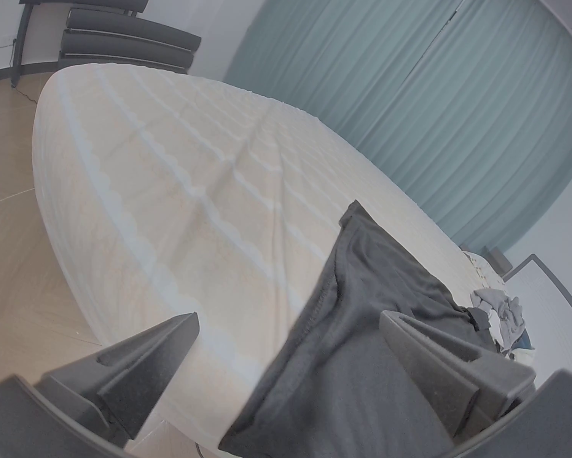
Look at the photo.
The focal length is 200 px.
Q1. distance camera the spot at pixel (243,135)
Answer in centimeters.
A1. The camera is 34.1 centimeters from the spot at pixel (243,135).

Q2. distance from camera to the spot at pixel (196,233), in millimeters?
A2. The depth is 160 millimeters.

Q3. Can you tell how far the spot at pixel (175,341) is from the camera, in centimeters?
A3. 7.5 centimeters from the camera.

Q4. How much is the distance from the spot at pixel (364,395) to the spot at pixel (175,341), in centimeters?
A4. Best guess: 15.5 centimeters.

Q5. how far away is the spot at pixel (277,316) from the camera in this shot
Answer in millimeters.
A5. 150 millimeters, roughly.

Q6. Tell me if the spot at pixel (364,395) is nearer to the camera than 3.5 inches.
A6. No

